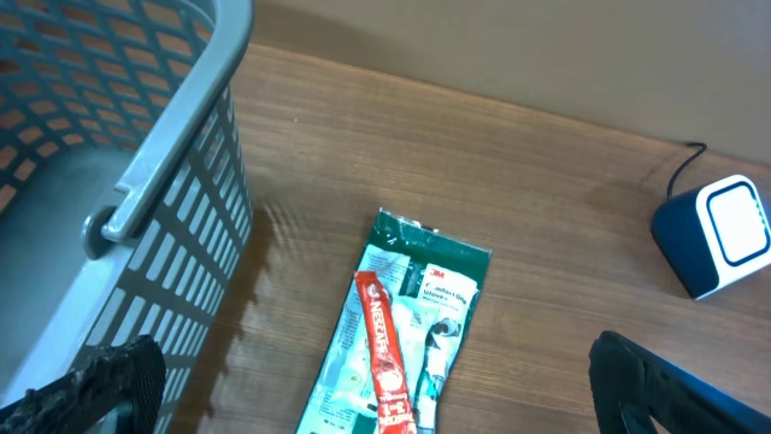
To reach the packet near (x=429, y=267), which way would the basket near (x=127, y=212) need to slide across the image, right or left? Right.
i need to know: does the packet near (x=429, y=267) go farther from the camera or closer to the camera when it's moved to the basket near (x=127, y=212)? Closer.
